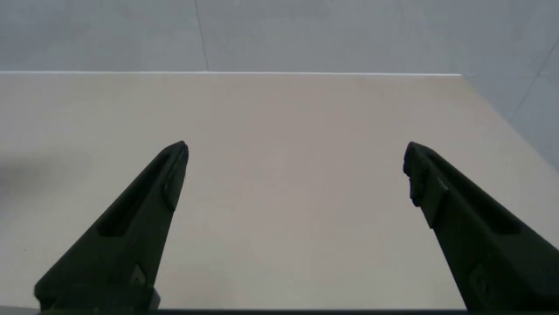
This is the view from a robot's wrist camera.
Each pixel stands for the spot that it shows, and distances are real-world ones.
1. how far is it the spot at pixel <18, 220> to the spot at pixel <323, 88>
about 56.0cm
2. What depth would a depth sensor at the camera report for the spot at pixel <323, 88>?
about 61.8cm
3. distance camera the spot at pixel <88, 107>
about 59.8cm
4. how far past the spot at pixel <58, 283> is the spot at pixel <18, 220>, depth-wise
about 32.7cm
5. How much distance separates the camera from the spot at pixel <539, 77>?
about 69.8cm
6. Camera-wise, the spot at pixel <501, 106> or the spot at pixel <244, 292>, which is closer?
the spot at pixel <244, 292>
